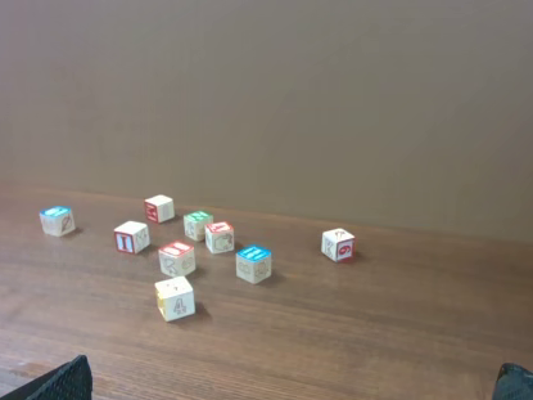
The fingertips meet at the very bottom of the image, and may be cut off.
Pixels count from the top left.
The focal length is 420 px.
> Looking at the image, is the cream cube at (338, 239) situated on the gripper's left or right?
right
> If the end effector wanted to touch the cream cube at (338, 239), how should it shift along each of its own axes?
Right by 54 millimeters, down by 155 millimeters and forward by 394 millimeters.
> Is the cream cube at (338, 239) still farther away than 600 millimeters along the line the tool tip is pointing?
No.
